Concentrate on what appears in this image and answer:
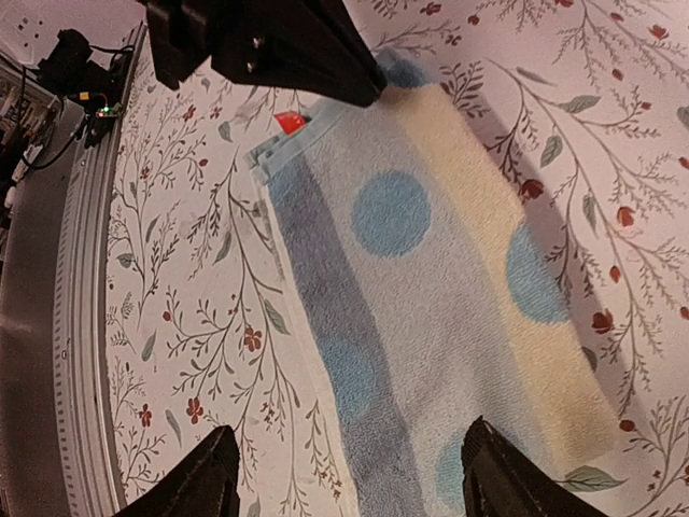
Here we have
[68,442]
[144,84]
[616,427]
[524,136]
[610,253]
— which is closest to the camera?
[616,427]

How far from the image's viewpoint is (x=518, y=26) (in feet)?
0.67

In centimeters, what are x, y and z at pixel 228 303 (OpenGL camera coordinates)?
(-7.9, -3.2, -23.9)

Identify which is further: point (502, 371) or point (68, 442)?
point (68, 442)

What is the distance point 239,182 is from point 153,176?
129mm

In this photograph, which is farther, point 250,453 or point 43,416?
point 43,416

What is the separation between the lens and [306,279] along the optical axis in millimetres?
201

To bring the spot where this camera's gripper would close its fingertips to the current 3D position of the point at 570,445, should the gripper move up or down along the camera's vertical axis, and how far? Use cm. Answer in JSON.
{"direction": "down", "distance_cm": 2.7}

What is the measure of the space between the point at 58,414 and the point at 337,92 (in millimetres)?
446

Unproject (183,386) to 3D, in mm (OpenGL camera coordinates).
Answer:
(-118, -94, -237)

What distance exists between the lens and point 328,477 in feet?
0.58

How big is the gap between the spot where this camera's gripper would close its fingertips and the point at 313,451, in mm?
110

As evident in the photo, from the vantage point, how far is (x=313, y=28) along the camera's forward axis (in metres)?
0.14

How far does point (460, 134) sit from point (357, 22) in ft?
0.57

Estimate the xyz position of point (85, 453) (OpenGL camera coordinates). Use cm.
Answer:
(-26.8, -20.4, -27.4)

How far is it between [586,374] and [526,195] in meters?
0.10

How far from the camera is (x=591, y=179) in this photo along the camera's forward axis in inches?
6.36

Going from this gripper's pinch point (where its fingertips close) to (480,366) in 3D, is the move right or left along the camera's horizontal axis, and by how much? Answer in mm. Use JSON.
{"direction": "right", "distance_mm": 57}

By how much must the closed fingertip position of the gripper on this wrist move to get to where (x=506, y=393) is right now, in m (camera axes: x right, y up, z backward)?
(0.067, -0.006, -0.046)

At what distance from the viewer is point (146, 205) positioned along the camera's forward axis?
1.040 feet

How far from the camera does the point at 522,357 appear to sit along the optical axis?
0.14m

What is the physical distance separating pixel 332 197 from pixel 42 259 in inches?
19.78

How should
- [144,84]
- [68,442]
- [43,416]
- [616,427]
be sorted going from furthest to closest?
[144,84], [43,416], [68,442], [616,427]

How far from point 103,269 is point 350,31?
0.33 metres

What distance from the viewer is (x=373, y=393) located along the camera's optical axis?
0.550 ft

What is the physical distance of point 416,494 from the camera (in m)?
0.14

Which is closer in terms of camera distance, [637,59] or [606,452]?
[606,452]
